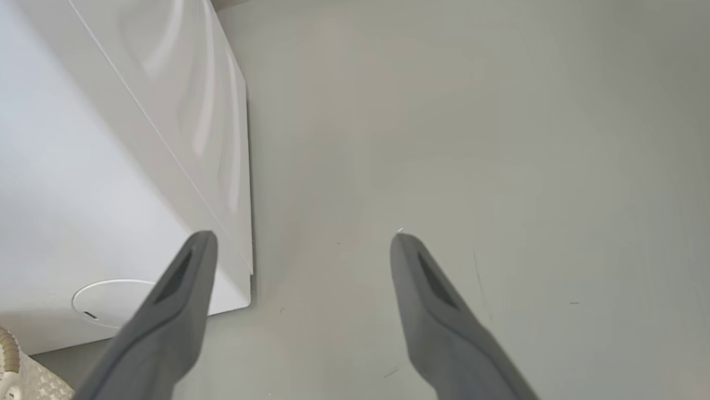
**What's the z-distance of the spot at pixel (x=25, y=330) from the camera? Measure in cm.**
~41.7 cm.

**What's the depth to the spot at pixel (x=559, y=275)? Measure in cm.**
~45.6 cm.

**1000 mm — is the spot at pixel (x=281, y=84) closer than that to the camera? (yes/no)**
Yes.

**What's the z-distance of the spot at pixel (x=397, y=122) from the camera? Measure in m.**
~0.608 m.

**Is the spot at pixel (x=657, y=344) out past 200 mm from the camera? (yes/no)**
Yes.

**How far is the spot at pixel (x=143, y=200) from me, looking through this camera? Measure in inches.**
~12.1 in.

